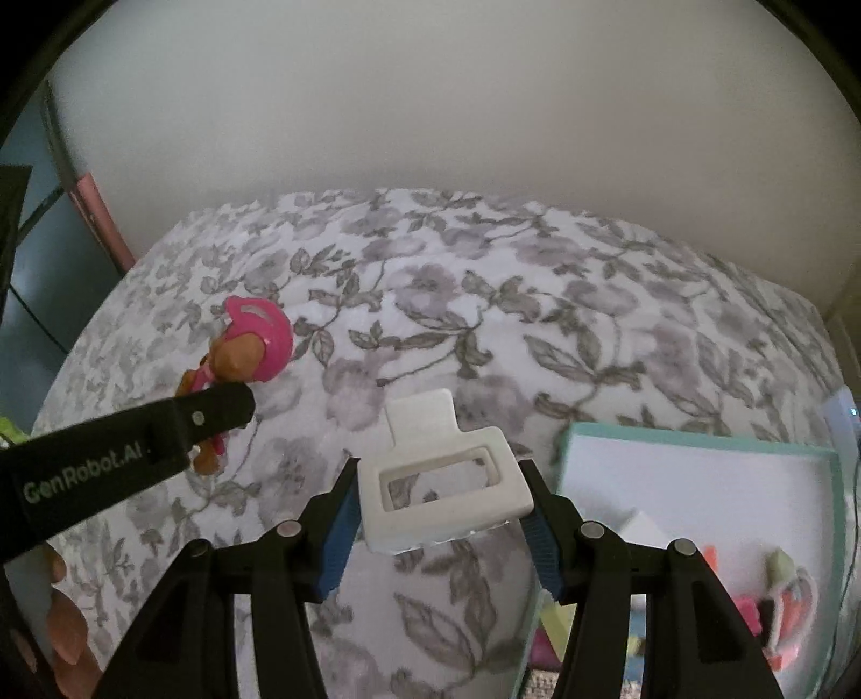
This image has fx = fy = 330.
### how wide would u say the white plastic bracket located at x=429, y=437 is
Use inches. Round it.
2 in

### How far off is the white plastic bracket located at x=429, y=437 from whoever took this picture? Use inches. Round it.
4 in

